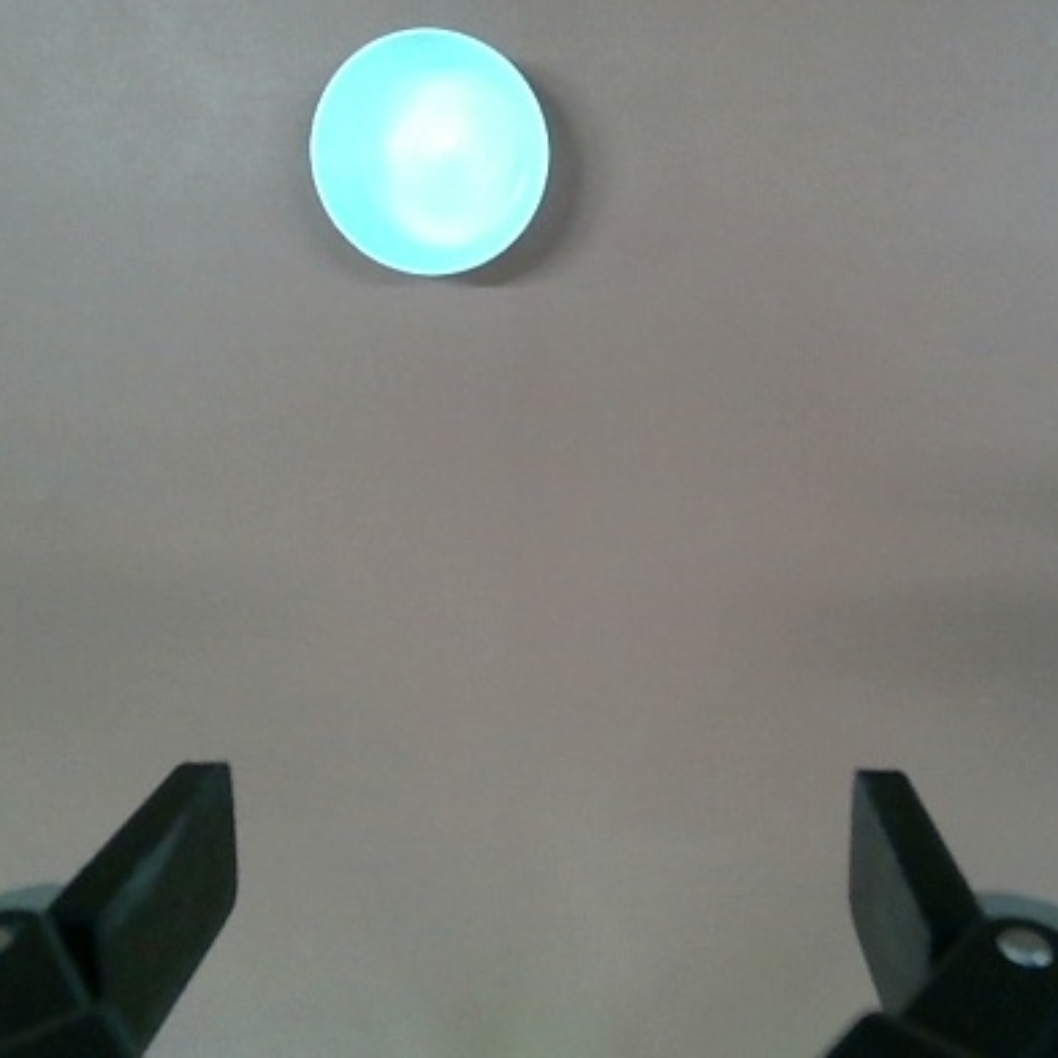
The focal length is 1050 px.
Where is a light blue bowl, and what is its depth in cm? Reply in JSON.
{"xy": [432, 136], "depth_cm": 55.2}
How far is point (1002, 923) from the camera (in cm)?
10.9
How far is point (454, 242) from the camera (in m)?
0.557
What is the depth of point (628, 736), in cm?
61.3
